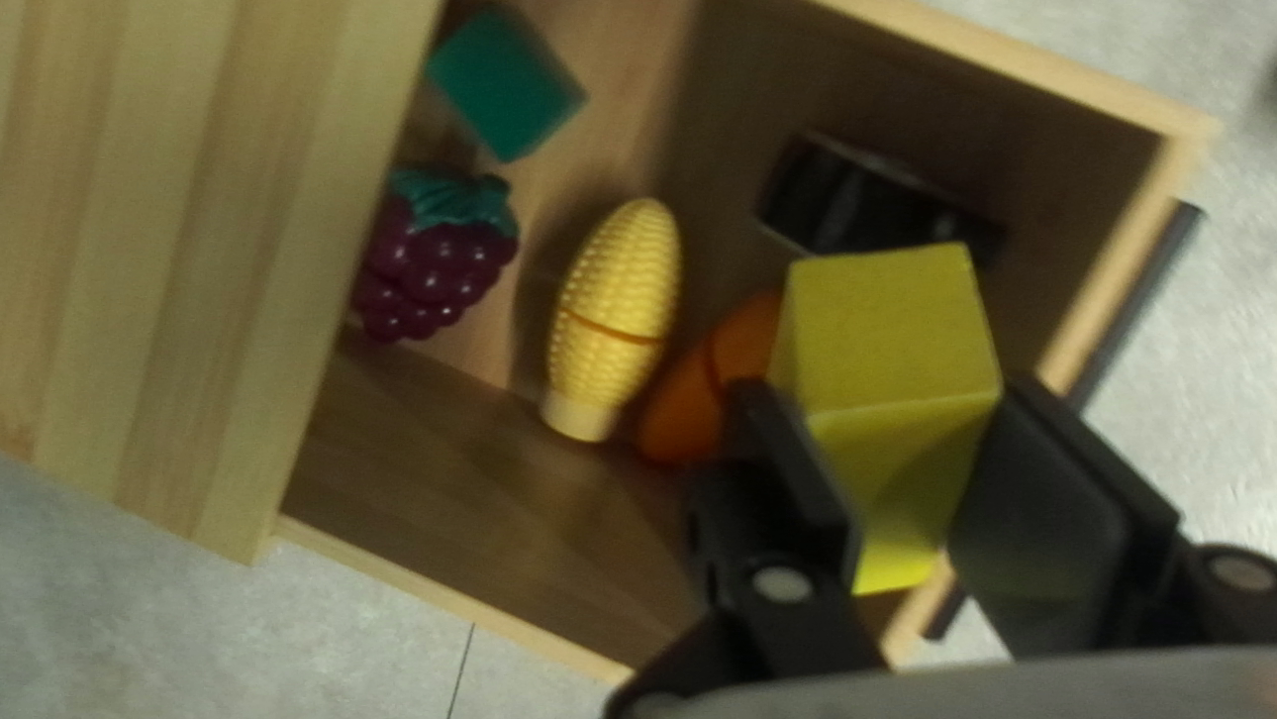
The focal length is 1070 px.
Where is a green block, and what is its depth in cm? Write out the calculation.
Position in the image: (504, 82)
Endpoints: (455, 28), (549, 137)
Size in pixels = sqrt((549 - 455)^2 + (137 - 28)^2) = 144 px
True size: about 4.0 cm
Distance = focal length * true size / size in pixels = 1070 * 4.0 / 144 = 29.7 cm
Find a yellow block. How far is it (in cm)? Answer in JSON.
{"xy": [890, 361], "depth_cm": 14.8}
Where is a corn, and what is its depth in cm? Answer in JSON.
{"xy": [615, 308], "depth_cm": 32.0}
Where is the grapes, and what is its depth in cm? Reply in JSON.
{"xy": [435, 263], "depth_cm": 32.6}
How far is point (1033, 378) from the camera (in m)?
0.148
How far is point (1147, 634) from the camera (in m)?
0.119
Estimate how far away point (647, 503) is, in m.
0.321
